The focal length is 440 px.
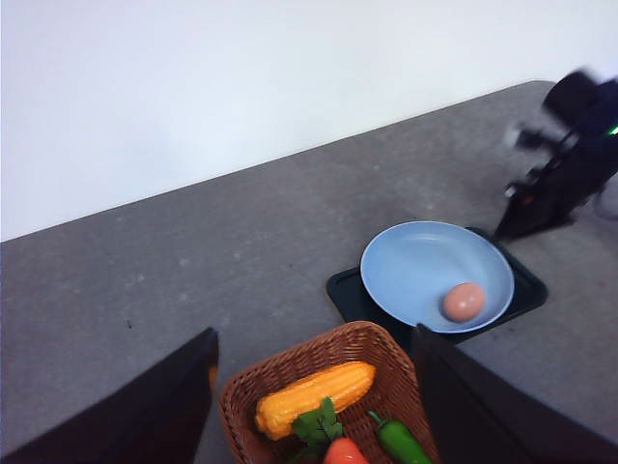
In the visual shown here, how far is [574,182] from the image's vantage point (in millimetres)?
546

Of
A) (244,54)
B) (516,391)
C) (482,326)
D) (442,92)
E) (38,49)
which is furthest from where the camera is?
(442,92)

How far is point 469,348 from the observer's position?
54.7cm

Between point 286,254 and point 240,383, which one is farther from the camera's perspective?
point 286,254

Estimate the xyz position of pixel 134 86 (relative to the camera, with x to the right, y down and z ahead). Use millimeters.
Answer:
(-297, -230, 701)

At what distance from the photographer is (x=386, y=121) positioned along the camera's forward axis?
984 millimetres

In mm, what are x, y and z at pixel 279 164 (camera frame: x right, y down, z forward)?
(-85, -135, 889)

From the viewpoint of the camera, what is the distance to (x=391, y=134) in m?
0.956

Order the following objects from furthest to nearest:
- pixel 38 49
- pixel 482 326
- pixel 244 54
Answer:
pixel 244 54
pixel 38 49
pixel 482 326

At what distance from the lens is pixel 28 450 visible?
0.228 feet

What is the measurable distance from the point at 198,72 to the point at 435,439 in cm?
73.9

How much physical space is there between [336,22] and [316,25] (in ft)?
0.134

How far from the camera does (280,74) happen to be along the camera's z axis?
80.2 cm

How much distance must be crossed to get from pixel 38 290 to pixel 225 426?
1.388ft

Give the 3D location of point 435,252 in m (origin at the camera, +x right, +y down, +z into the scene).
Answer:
(0.173, 0.033, 0.668)

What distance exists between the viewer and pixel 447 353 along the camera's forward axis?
0.107 m

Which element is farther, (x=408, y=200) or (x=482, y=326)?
(x=408, y=200)

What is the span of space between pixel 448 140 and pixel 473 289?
0.444 metres

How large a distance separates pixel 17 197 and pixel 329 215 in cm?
51.3

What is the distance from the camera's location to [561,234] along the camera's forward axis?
0.697m

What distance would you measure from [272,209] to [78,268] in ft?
1.056

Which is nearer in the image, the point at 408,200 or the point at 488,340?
the point at 488,340

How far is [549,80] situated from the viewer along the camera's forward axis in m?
1.142
